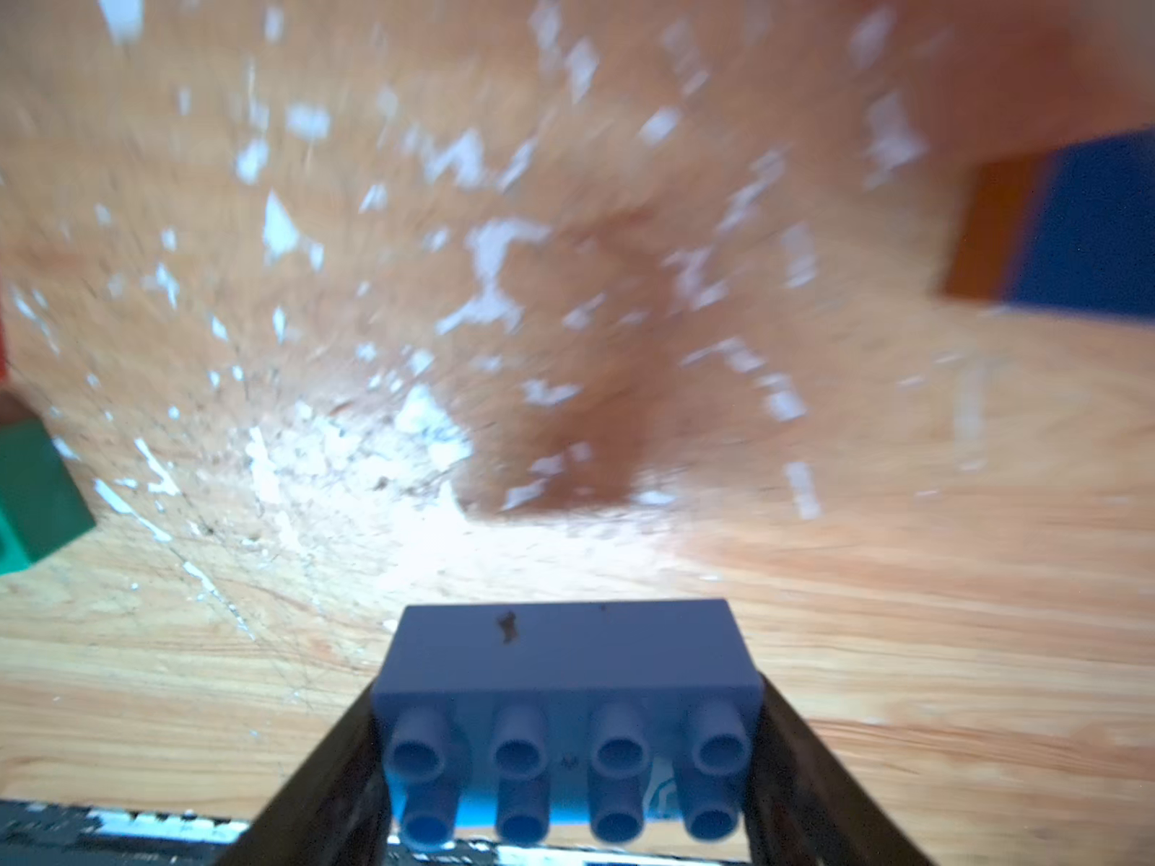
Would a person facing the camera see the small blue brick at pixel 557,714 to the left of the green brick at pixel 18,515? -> yes
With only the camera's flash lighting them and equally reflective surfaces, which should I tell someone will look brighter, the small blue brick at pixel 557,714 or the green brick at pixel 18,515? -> the small blue brick
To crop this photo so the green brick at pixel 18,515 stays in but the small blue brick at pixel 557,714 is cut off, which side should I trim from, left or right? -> right
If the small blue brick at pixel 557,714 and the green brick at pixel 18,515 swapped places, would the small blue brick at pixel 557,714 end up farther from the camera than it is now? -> yes
